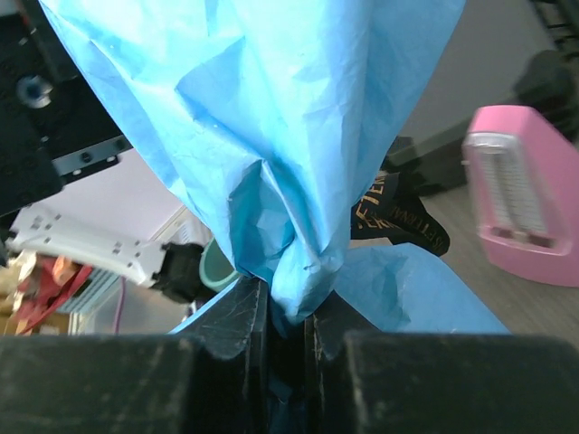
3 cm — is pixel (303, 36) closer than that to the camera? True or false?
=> False.
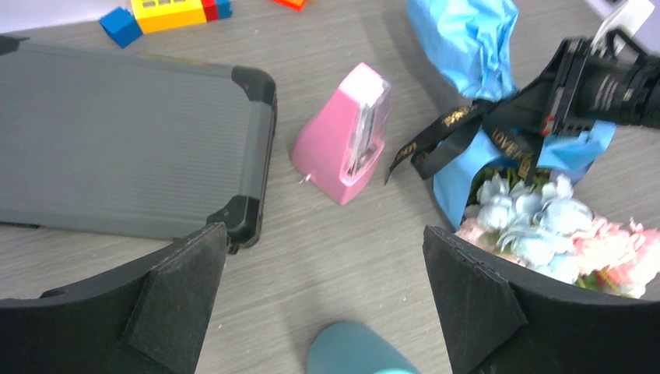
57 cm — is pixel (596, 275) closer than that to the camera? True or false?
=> True.
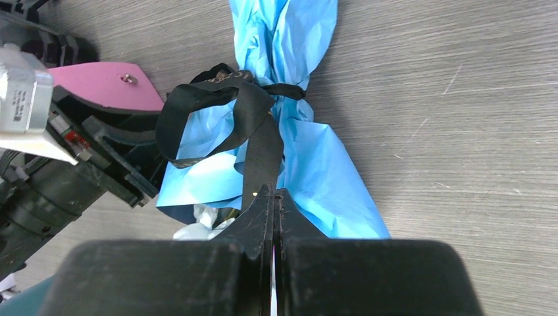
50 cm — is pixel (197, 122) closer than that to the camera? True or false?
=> True.
